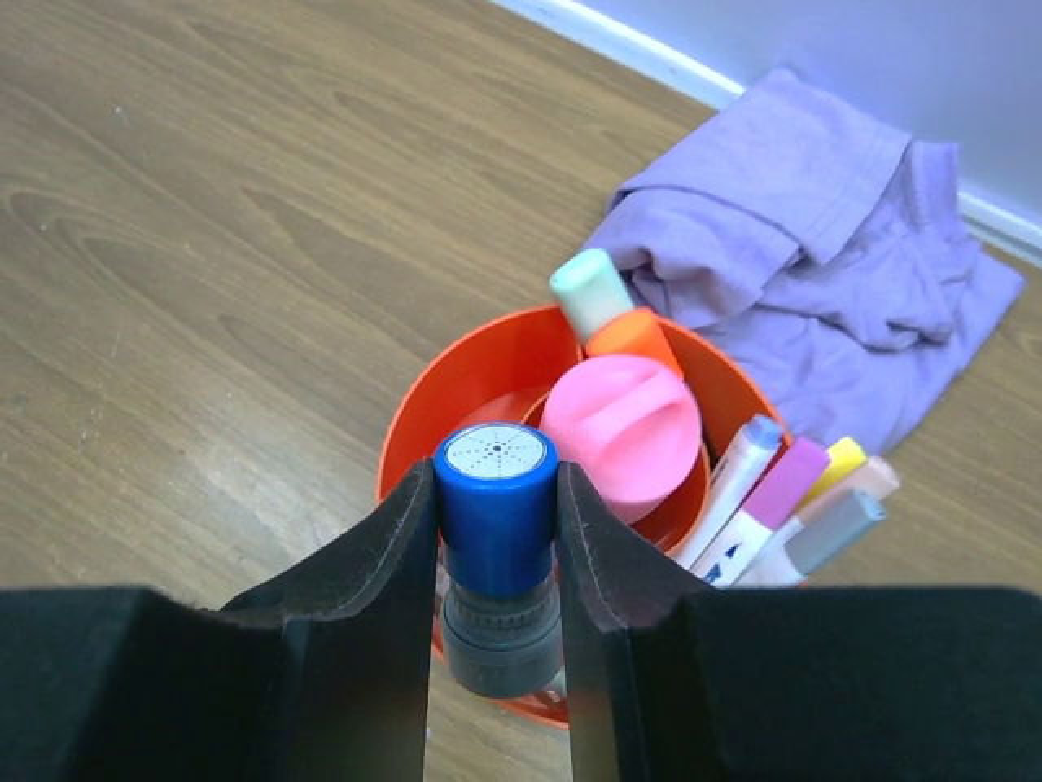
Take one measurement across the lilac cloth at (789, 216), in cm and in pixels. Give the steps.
Real size ~ 20.5 cm
Edge pixels: (693, 133), (964, 367)
Apparent size = sqrt((964 - 693)**2 + (367 - 133)**2) = 358 px
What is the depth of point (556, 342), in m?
0.259
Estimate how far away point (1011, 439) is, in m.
0.343
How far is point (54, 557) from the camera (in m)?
0.285
